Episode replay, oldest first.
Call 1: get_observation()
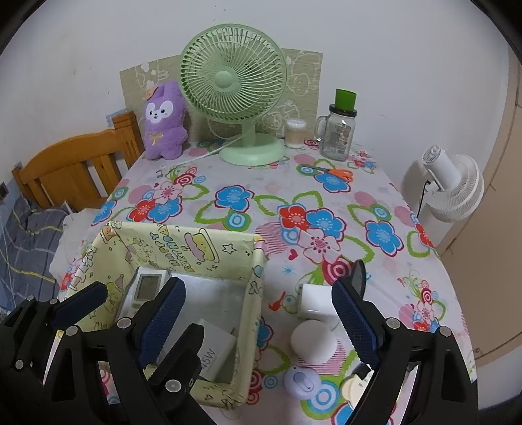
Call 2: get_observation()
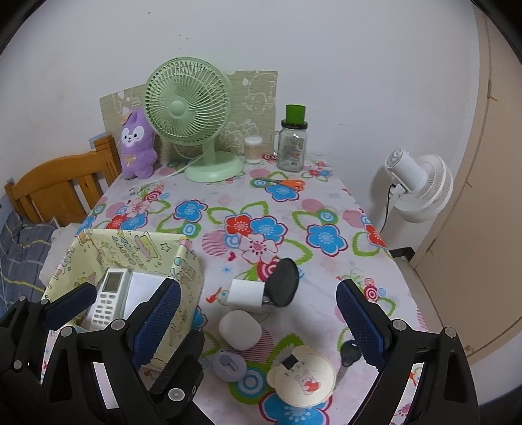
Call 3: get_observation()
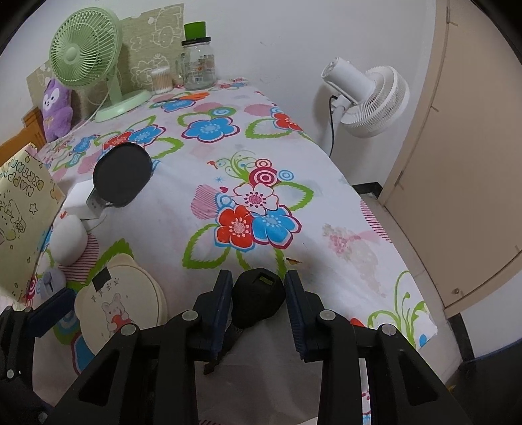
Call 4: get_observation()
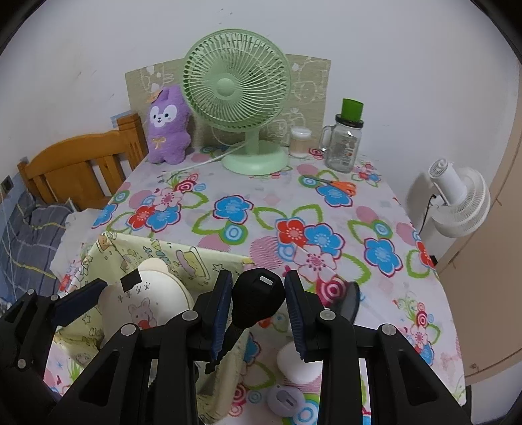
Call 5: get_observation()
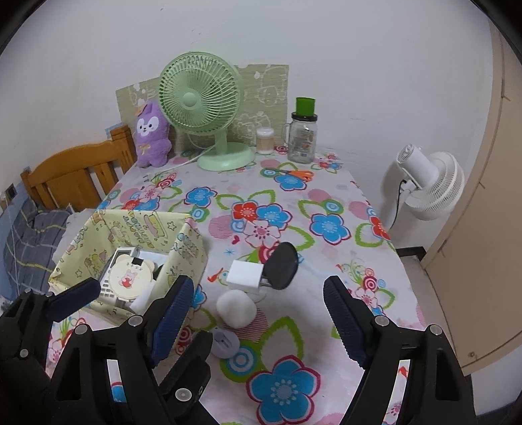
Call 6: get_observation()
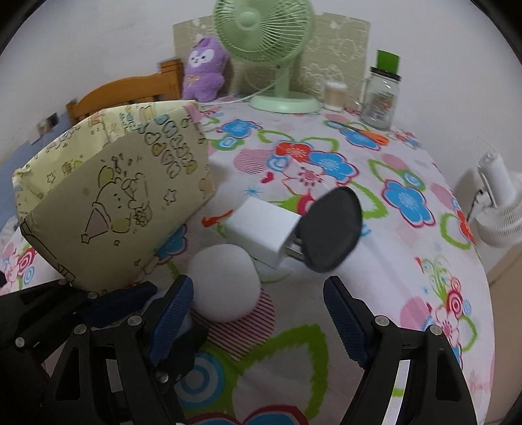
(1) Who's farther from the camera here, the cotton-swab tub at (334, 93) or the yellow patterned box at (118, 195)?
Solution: cotton-swab tub
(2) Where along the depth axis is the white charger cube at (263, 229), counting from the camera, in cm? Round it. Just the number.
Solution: 15
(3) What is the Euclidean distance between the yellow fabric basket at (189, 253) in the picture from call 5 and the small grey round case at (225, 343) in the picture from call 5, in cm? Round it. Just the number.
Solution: 12
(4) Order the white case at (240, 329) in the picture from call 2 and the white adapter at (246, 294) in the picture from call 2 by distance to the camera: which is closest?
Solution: white case
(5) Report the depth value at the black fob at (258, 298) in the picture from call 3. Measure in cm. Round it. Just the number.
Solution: 11
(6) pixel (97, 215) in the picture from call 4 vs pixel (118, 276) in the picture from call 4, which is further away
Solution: pixel (97, 215) in the picture from call 4
